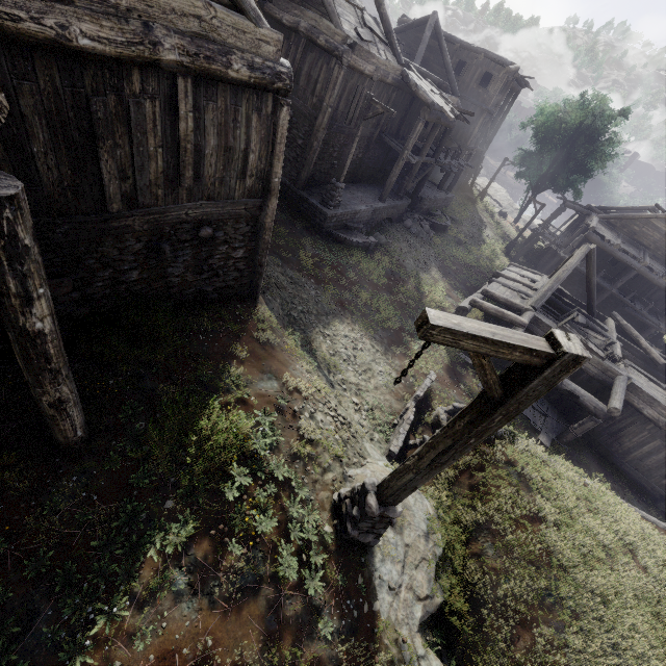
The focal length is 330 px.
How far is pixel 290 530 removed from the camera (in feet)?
16.9

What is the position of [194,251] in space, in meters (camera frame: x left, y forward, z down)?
(3.00, 7.19, -1.76)

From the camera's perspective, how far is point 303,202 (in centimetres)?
1612

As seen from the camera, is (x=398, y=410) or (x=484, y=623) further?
(x=398, y=410)

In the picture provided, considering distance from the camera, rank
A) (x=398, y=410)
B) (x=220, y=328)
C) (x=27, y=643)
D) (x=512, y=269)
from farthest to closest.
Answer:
(x=512, y=269) > (x=398, y=410) > (x=220, y=328) > (x=27, y=643)

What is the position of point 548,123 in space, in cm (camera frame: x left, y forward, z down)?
(-2116, 3262, -2054)

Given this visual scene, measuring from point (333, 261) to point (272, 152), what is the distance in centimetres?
867

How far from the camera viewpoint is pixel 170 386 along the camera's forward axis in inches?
252

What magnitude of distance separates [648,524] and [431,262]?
1606cm

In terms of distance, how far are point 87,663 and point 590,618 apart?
300 inches

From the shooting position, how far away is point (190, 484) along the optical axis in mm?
5289

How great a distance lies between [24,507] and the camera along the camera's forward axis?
14.7 ft

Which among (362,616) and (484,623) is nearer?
(362,616)

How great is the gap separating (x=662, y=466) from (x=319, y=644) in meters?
17.4

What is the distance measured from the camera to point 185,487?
5191mm

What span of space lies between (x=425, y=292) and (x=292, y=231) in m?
7.99

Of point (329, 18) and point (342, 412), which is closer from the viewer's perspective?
point (342, 412)

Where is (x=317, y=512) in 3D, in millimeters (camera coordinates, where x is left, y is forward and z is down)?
(260, 5738, 3093)

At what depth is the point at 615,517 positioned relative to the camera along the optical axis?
764 cm

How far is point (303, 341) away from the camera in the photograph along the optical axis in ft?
36.7

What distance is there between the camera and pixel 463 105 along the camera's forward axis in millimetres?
27141

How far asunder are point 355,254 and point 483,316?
9182 mm

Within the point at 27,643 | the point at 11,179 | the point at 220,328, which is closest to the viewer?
the point at 11,179
